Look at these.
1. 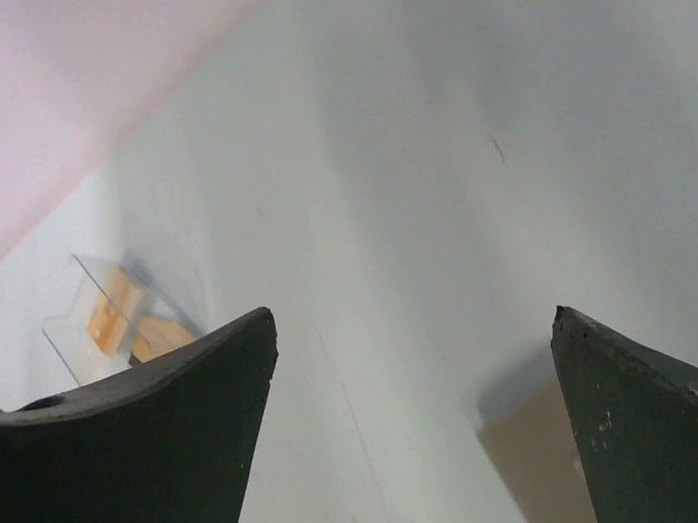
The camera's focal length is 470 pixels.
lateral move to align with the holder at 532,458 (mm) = 73 to the right
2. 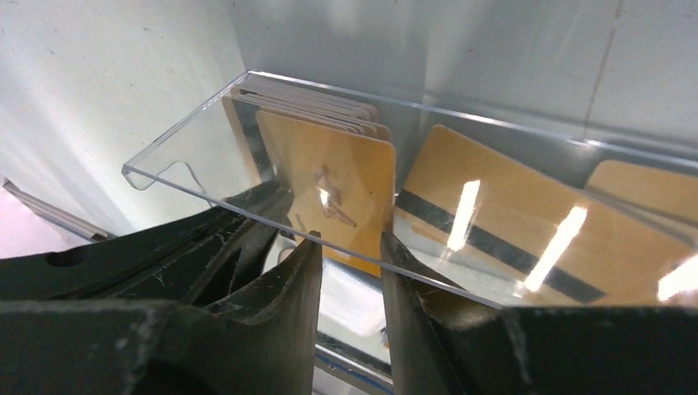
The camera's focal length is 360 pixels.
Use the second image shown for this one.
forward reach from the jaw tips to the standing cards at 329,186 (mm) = 7
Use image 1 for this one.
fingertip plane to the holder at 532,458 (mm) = 8
